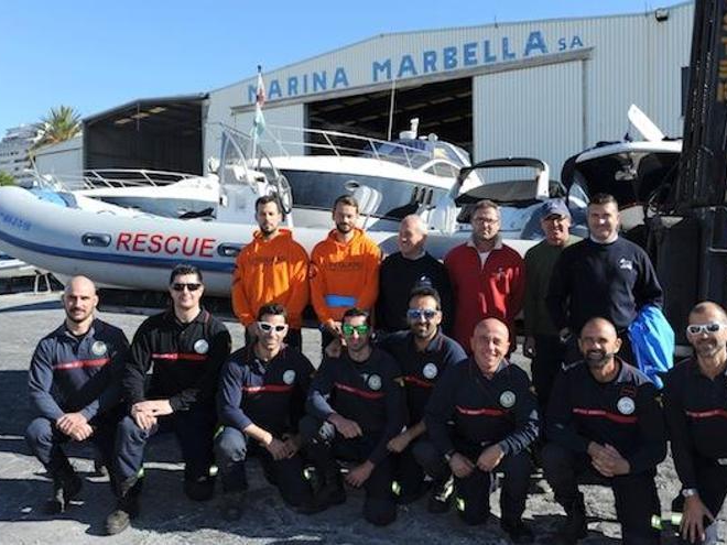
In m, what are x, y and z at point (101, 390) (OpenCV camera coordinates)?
(-1.39, 0.63, 3.85)

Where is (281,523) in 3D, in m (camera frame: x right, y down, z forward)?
(-0.39, 1.20, 3.43)

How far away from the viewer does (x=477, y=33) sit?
1643 cm

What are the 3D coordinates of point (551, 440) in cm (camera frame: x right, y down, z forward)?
(86, 77, 327)

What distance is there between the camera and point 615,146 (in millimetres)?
6089

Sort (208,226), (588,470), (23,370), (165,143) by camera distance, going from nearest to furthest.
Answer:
(588,470)
(208,226)
(23,370)
(165,143)

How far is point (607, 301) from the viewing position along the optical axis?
3547 millimetres

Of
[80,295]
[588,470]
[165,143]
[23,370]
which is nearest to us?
[588,470]

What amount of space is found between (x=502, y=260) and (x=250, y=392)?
155 centimetres

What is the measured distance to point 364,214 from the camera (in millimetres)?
8330

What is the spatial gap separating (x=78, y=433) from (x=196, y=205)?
1145 cm

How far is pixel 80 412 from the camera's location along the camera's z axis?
3.70 meters

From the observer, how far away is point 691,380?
3.06 meters

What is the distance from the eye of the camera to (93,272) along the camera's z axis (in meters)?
5.88

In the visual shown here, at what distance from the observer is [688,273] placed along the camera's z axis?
431 cm

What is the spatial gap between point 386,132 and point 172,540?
21.4 metres

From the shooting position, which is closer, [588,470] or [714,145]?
[588,470]

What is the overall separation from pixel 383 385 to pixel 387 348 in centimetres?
31

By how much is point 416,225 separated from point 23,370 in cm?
464

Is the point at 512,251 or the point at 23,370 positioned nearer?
the point at 512,251

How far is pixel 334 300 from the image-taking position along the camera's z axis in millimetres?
4212

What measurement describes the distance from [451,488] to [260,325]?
1.28m
